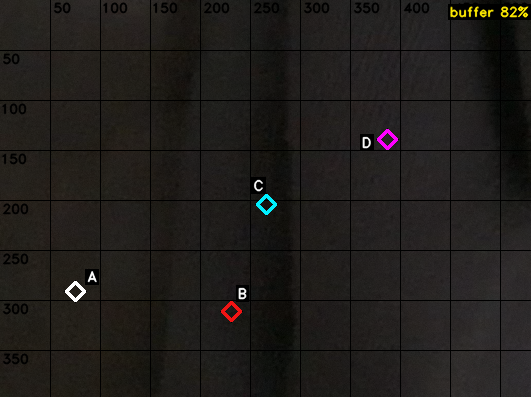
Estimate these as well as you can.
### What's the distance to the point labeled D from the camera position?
8.8 centimeters

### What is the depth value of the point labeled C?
10.2 centimeters

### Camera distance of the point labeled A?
9.8 centimeters

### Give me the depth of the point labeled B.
10.6 centimeters

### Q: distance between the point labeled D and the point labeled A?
4.0 centimeters

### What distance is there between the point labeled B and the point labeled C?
1.5 centimeters

